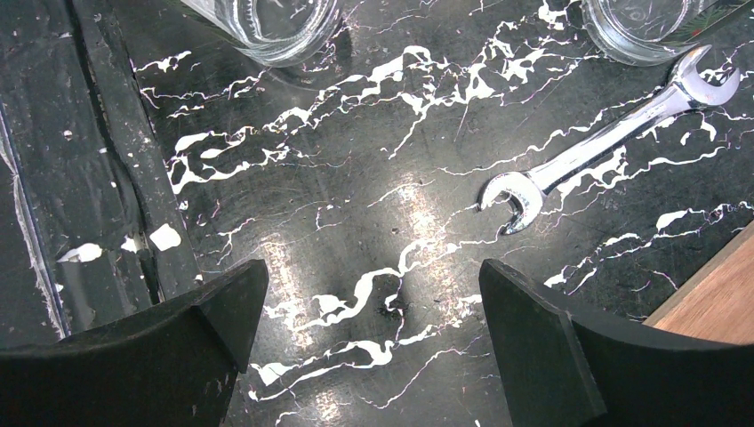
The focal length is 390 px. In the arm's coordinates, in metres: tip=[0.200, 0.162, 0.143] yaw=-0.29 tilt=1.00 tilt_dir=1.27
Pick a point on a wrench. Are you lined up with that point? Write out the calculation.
Wrench: at (605, 141)
Going straight down, the gripper lands at: (367, 266)
Error right in the picture: about 0.180 m
Error up in the picture: about 0.093 m
Picture right, in the arm's axes = (cos(yaw), sin(yaw)) = (cos(-0.29), sin(-0.29)) = (0.958, -0.286)
Picture up, in the arm's axes = (-sin(yaw), cos(yaw)) = (0.286, 0.958)
Move = error right * picture right + error up * picture up = 0.180 * (0.958, -0.286) + 0.093 * (0.286, 0.958) = (0.199, 0.038) m
Goal = tip + move = (0.200, 0.162) + (0.199, 0.038) = (0.399, 0.200) m
Length of the move = sqrt(0.199^2 + 0.038^2) = 0.203 m
Lined up (within 0.02 m)? 0.203 >= 0.02, so no
